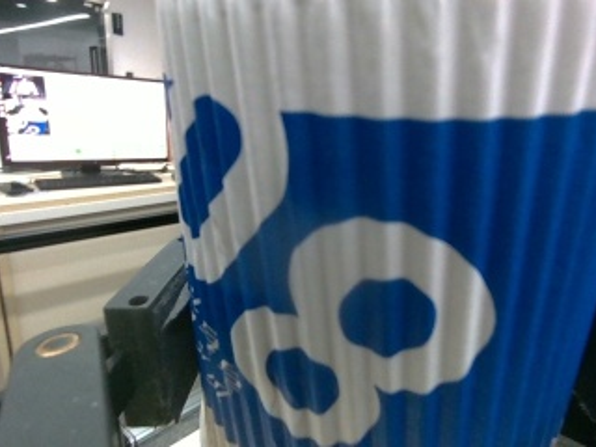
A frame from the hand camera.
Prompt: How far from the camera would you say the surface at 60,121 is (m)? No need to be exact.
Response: 1.6 m

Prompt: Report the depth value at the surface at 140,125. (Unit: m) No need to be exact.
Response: 1.8 m

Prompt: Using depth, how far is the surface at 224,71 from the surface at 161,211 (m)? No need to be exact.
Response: 1.3 m

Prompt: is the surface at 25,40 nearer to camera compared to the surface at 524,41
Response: Nope

